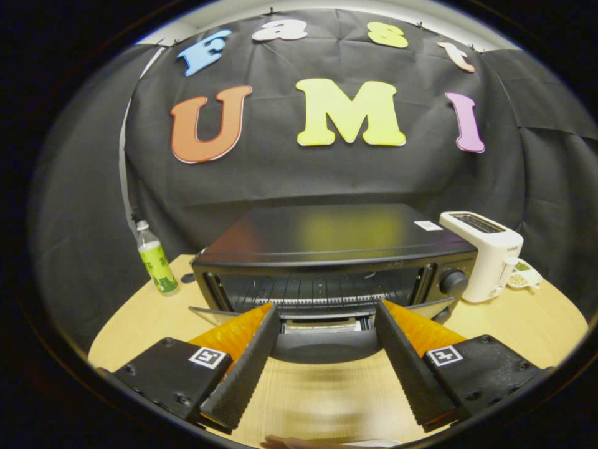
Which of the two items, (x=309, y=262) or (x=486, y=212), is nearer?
(x=309, y=262)

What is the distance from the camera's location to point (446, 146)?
19.80 inches

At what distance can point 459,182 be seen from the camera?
1.757 feet

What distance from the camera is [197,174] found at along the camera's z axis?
1.915 ft

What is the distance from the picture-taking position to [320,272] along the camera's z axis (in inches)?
7.22

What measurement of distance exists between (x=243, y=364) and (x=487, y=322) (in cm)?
42.1

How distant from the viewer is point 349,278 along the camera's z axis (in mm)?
364

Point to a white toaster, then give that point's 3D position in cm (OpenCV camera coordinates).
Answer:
(483, 255), at (31.4, 5.9, 23.9)

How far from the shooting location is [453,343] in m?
0.062

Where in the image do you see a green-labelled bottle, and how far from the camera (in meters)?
(156, 259), 0.369 meters

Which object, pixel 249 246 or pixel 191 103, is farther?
pixel 191 103

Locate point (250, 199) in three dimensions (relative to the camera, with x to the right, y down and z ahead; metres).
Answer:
(-0.147, -0.086, 0.594)

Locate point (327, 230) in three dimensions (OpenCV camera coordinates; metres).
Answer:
(0.036, 0.009, 0.258)

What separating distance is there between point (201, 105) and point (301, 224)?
0.645 metres

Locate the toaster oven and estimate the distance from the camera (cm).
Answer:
(334, 262), 18.1 cm

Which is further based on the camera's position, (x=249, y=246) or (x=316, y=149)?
(x=316, y=149)

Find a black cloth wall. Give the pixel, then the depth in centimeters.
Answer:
[322, 175], 56.8 centimeters

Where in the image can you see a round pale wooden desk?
(545,325)

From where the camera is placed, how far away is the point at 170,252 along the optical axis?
663mm

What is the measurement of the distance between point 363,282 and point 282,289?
149 mm

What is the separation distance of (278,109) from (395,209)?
493 mm

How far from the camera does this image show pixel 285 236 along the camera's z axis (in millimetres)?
249
